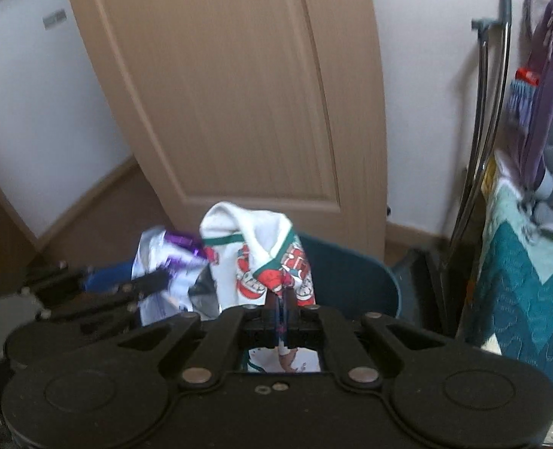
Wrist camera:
camera proximity the surface at (505, 192) vs the surface at (96, 100) = surface at (505, 192)
camera range to the surface at (436, 324) (inches) = 23.9
the surface at (453, 325) camera distance (inches) = 21.1
the surface at (300, 187) to the surface at (96, 100) straight line (inches) = 67.3
depth reading for the surface at (393, 115) (inches) = 23.4
the surface at (300, 187) z distance from camera (inches) = 29.0
the surface at (221, 57) z-depth (inches) = 21.2
